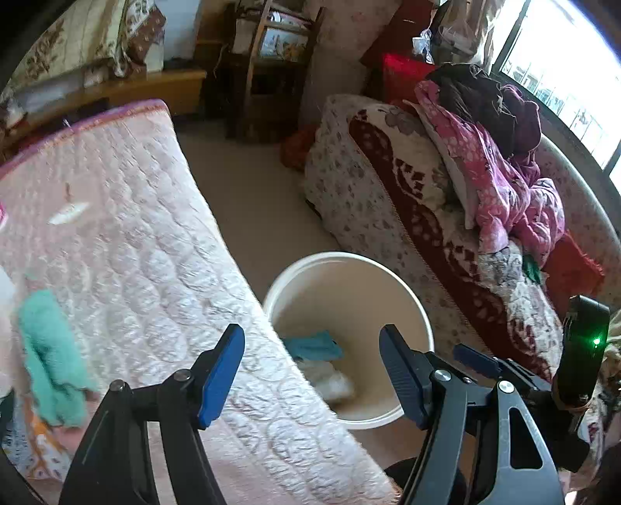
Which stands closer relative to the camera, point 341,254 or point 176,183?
point 176,183

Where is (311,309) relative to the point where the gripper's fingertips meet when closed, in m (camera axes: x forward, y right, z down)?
(0.347, 0.002, 0.051)

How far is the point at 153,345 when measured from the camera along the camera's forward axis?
5.85 inches

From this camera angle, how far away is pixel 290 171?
1.132 m

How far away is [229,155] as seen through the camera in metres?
1.092

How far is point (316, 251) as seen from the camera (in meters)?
0.874

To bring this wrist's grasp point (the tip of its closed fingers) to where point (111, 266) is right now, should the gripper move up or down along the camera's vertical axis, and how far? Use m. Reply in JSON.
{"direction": "up", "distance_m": 0.035}

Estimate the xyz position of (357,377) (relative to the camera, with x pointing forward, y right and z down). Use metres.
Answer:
(0.464, 0.101, 0.237)

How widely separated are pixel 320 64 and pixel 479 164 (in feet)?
3.811

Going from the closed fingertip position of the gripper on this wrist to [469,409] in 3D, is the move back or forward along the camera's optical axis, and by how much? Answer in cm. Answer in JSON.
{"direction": "back", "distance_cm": 7.1}

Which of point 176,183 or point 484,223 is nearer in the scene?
point 176,183

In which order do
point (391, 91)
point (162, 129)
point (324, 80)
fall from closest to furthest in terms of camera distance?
point (162, 129), point (391, 91), point (324, 80)

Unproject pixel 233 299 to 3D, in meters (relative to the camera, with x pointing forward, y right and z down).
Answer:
(0.194, -0.065, 0.028)

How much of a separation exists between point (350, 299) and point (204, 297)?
0.313 meters

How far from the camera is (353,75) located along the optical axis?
1.099 metres

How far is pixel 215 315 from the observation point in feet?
0.593

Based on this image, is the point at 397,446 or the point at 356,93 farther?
the point at 356,93

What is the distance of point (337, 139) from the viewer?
0.702 metres

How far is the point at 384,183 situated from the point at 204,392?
0.633 metres

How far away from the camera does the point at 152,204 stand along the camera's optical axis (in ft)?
0.735

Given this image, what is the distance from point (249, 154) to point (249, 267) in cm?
71.6

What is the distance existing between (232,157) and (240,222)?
1.566 ft

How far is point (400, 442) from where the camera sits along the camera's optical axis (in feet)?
1.800

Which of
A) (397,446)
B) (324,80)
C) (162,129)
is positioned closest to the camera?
(162,129)

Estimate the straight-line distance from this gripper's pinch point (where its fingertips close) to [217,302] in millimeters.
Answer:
96

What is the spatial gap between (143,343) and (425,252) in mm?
575

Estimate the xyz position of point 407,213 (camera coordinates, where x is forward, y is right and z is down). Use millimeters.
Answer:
(556, 246, -134)
